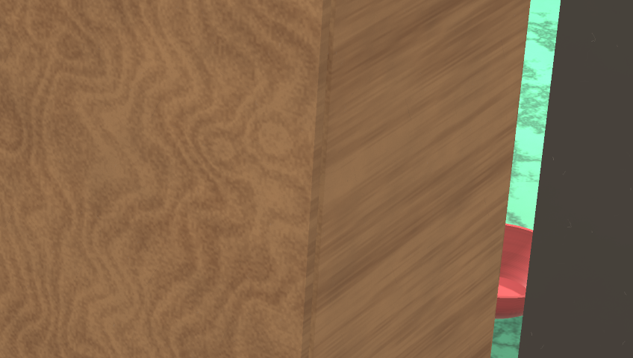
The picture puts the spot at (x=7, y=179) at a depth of 1.37m.
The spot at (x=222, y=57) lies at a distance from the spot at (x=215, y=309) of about 0.17m.
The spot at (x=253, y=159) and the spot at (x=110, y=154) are 0.11m apart.
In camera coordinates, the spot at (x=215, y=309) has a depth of 1.30m.
